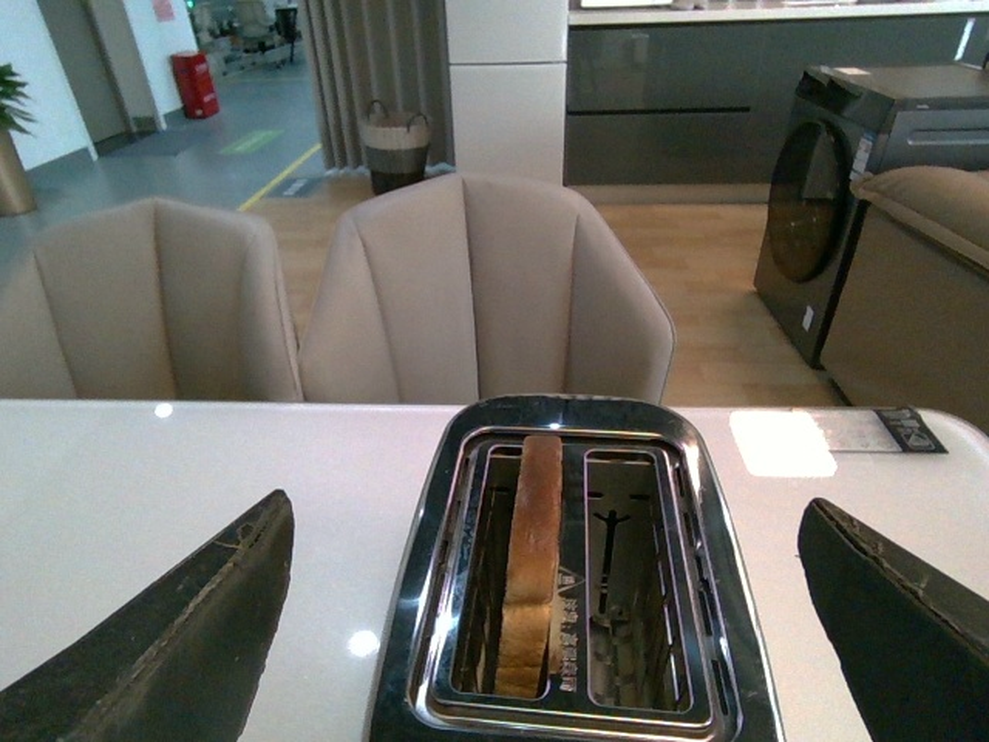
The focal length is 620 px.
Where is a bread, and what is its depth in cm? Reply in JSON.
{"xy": [533, 557], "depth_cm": 24.3}
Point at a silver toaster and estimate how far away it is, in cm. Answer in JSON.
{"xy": [711, 619], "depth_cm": 25.4}
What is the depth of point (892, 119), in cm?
166.3
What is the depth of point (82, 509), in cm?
59.8
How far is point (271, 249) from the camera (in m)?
0.792
